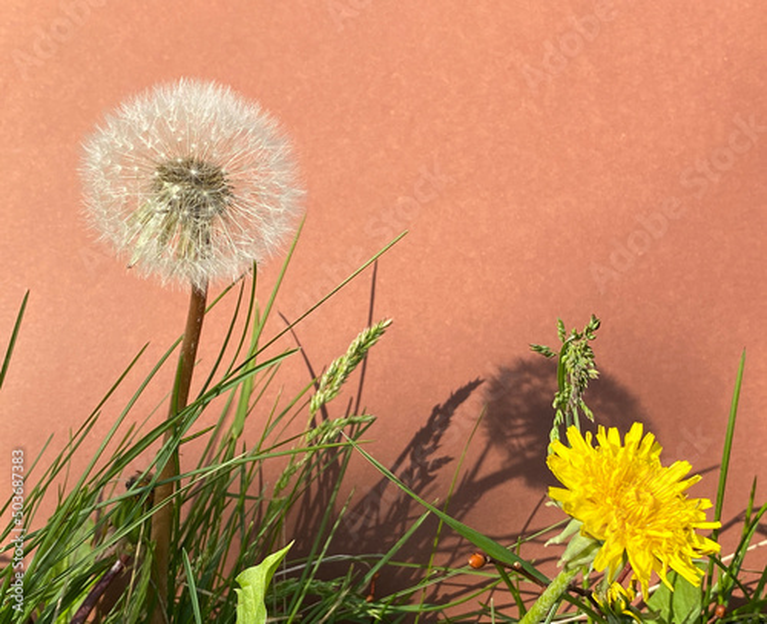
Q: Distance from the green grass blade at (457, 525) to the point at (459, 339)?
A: 160 mm
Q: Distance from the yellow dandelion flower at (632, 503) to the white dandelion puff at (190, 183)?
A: 122 mm
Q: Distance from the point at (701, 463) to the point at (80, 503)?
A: 204 mm
